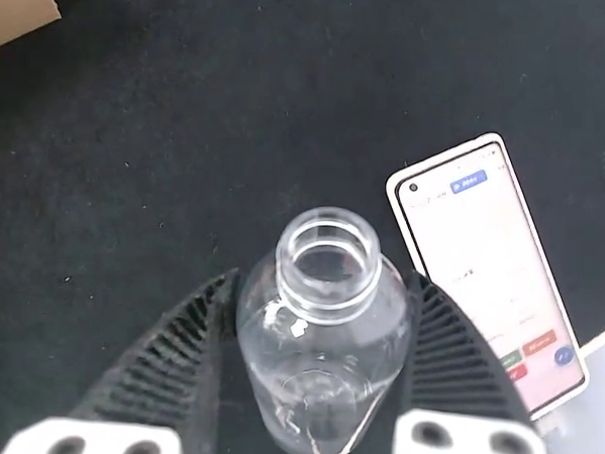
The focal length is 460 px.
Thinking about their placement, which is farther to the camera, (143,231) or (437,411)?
(143,231)

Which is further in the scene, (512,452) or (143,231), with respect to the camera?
(143,231)

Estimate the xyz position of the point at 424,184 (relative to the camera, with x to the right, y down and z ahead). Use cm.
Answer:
(6.6, -2.3, 24.9)

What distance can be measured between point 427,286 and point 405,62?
0.168 metres

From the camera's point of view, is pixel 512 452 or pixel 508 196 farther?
pixel 508 196

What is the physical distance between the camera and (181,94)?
0.737ft

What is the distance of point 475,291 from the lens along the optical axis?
0.256m

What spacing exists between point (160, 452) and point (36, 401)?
6.88 inches

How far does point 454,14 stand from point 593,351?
0.699 ft

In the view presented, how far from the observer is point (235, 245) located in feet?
0.754

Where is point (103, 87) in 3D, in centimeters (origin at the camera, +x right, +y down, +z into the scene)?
(-9.4, -6.6, 21.7)

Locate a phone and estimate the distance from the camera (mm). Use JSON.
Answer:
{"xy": [492, 259], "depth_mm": 258}

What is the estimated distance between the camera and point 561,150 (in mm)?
270

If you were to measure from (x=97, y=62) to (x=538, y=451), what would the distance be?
22.7 cm

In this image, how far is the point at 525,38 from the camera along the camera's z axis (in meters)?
0.265

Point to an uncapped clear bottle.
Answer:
(324, 330)

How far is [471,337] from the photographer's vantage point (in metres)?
0.102

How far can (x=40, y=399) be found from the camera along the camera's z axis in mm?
212

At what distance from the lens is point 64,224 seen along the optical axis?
0.213 m
